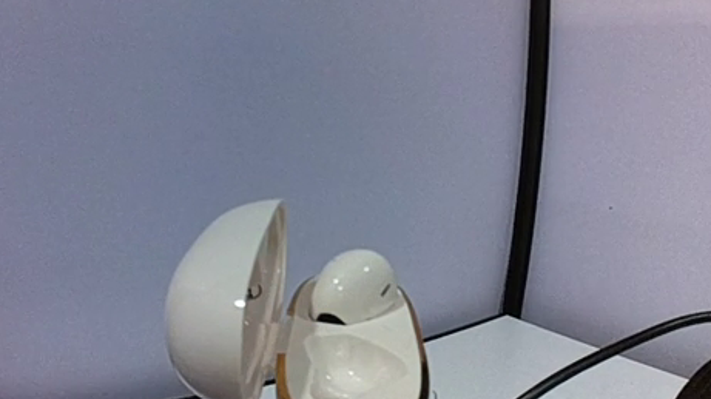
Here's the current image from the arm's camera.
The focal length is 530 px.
Which direction, right or left, gets the lid over to the white earbud?
(a) right
(b) left
a
Toward which side of the frame must the lid be moved to get to the white charging case at [355, 379]? Pick left or right.
(a) left
(b) right
b
The white charging case at [355, 379] won't move. To reach it, does the lid go up or down in the image?
(a) down
(b) up
a
